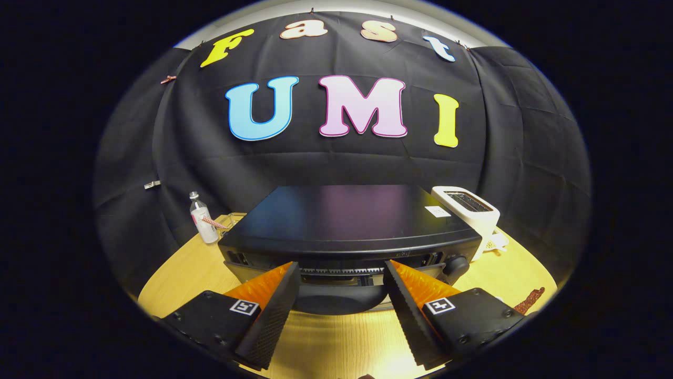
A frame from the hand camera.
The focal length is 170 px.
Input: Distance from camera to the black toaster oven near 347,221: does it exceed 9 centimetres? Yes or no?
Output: Yes
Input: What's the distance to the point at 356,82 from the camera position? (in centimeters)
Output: 55.4 centimetres from the camera.
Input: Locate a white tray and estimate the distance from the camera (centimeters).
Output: I don't see a white tray.
